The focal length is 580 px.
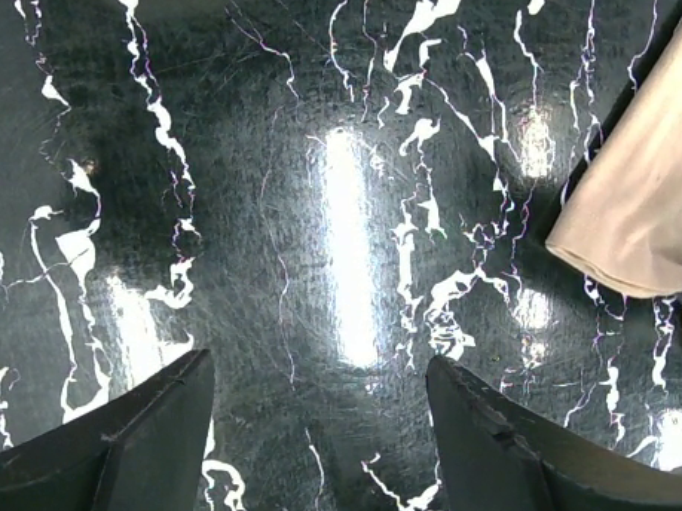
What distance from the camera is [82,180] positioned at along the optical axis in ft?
0.758

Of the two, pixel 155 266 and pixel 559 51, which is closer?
pixel 155 266

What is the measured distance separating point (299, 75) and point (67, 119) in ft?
0.308

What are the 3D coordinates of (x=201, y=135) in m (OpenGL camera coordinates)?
(-0.058, 0.049, -0.241)

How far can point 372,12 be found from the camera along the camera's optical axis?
251mm

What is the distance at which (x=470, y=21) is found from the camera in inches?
10.42

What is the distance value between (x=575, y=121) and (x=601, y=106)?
0.051ft

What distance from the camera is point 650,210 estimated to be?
0.311 meters

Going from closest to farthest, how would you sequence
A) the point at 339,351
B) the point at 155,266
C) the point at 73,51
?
1. the point at 73,51
2. the point at 155,266
3. the point at 339,351

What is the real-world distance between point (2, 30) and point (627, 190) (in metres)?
0.291

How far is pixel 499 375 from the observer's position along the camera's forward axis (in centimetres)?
31.1

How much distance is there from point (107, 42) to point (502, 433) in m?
0.206

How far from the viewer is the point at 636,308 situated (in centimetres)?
32.8

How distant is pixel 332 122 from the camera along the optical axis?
25.6cm

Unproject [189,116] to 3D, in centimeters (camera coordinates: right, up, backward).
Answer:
(-6.2, 5.6, -23.8)

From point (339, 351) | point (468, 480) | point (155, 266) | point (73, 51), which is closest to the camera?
point (468, 480)

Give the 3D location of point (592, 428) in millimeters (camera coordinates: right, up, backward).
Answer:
(149, -103, -340)

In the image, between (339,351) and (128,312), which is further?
(339,351)

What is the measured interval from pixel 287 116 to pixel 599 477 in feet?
0.668

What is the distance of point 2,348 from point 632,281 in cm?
30.8

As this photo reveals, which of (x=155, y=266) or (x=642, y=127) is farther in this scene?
(x=642, y=127)

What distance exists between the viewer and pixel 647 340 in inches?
13.25

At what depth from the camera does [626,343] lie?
332mm
